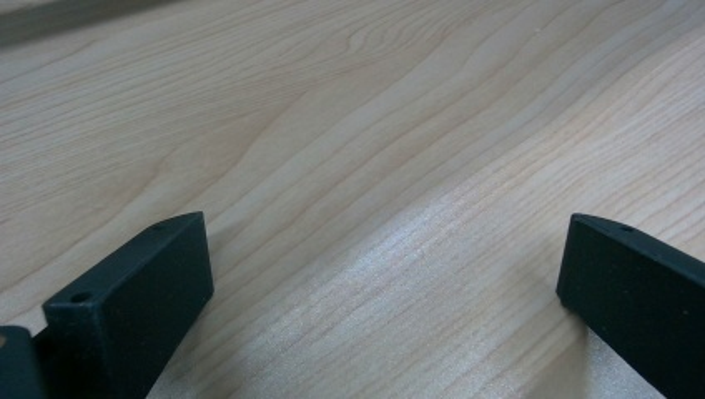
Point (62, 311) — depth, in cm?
~5.7 cm
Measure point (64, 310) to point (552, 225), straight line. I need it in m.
~0.153 m
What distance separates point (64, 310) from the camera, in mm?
~57 mm
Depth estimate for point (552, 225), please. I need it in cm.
~14.4 cm
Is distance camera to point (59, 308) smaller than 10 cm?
yep
